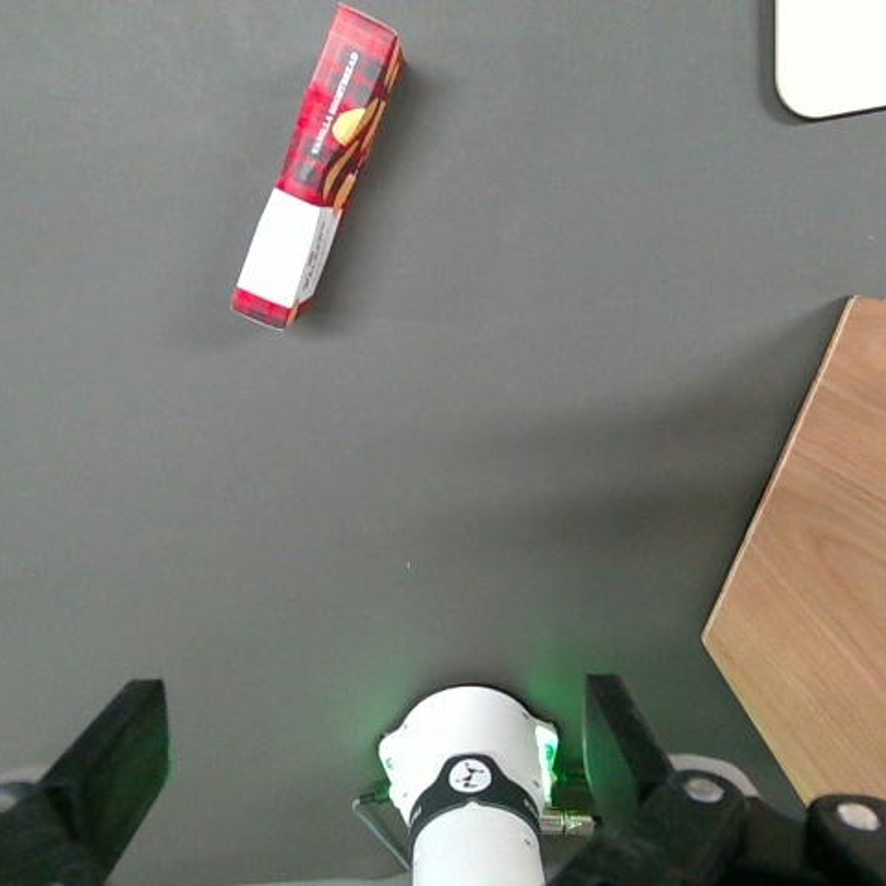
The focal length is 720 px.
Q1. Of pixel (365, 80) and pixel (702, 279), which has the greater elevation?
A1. pixel (365, 80)

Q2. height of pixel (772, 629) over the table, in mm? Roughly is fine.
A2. 105 mm

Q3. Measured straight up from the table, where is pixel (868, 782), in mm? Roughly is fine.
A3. 255 mm

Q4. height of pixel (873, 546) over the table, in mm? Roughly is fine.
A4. 163 mm

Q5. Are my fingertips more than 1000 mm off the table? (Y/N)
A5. N

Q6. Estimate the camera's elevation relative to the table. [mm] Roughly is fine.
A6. 609 mm

